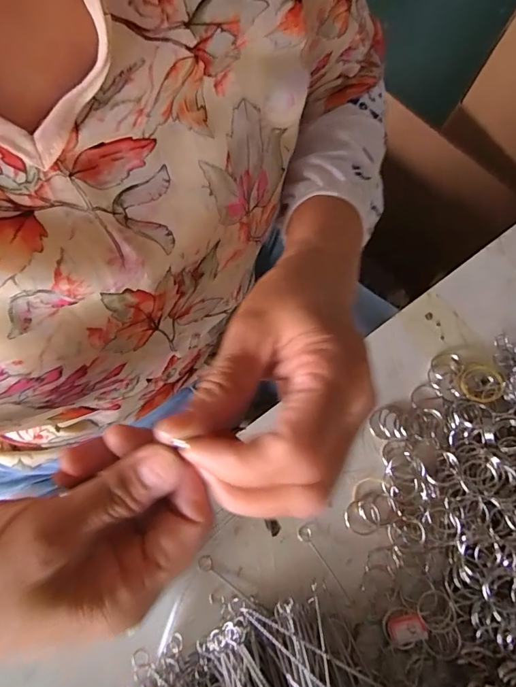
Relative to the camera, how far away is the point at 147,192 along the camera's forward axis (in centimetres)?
18.6

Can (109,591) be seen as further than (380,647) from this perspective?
No

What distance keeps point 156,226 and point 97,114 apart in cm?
5.0

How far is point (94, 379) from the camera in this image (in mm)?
214

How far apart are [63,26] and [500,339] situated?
0.352 metres

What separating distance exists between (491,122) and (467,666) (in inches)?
30.10

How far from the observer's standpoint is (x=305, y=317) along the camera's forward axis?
0.168 meters

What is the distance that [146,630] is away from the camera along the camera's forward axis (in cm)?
28.2

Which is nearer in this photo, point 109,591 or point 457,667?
point 109,591

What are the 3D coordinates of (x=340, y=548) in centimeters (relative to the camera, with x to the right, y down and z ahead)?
(6.0, 14.9, 31.2)

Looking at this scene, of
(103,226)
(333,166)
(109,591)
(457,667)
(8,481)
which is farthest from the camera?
(8,481)

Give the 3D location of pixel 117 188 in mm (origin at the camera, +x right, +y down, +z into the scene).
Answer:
(-58, -64, 177)

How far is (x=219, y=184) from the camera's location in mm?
201

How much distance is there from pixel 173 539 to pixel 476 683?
0.827ft

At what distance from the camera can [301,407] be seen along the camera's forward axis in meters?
0.143

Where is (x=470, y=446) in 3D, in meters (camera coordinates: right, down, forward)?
(0.157, 0.076, 0.317)

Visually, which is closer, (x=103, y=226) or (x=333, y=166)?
(x=103, y=226)

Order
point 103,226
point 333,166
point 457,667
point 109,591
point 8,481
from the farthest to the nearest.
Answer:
point 8,481
point 457,667
point 333,166
point 103,226
point 109,591

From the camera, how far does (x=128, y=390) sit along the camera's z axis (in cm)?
25.4

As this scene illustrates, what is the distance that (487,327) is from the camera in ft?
1.172

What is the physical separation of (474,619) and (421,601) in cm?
3.3

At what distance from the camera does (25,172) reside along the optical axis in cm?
14.8
